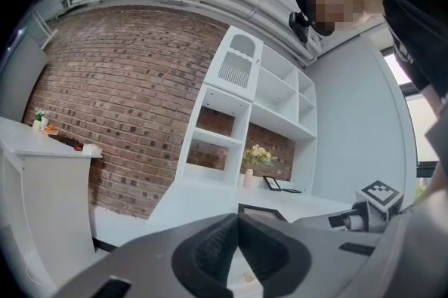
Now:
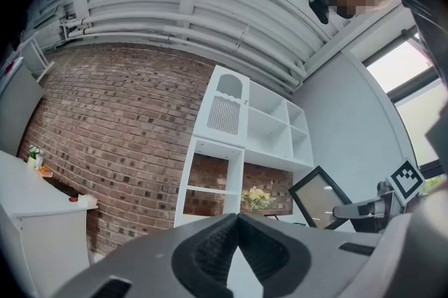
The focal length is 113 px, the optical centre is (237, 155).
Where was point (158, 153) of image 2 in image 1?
[166, 105]
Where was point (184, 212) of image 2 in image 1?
[187, 162]
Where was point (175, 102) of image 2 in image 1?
[186, 59]
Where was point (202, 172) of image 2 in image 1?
[207, 127]
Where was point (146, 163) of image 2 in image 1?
[154, 114]
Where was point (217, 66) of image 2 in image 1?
[231, 26]
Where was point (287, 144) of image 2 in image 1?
[294, 110]
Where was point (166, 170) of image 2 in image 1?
[173, 121]
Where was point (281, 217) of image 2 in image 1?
[279, 182]
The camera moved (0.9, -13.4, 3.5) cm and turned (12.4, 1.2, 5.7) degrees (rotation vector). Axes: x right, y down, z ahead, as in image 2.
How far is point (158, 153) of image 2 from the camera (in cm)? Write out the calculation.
Same point in image 1: (166, 105)
Lens distortion: too large to triangulate
Depth by eye ≈ 70.8 cm
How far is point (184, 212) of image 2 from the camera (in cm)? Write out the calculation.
Same point in image 1: (187, 162)
Lens distortion: too large to triangulate
Depth by eye ≈ 67.5 cm
